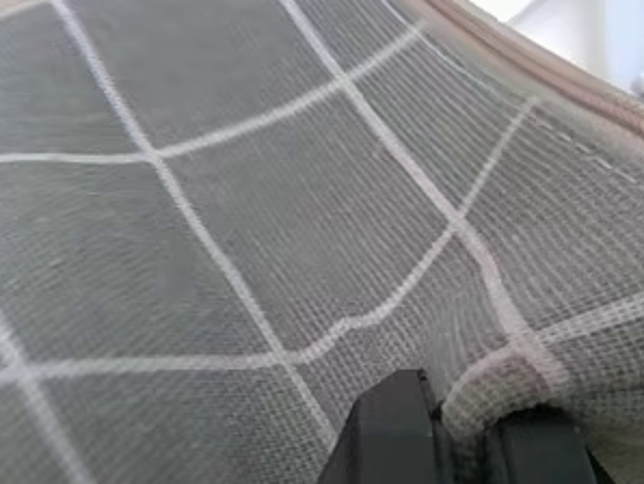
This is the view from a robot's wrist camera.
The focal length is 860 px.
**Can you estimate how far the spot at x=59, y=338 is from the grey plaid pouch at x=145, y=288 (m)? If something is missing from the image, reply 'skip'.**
0.015

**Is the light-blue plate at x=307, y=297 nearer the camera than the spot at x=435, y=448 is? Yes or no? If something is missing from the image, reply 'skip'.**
skip

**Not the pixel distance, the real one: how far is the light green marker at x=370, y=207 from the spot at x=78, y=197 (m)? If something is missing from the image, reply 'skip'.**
skip

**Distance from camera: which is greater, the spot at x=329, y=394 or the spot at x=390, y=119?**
spot at x=390, y=119

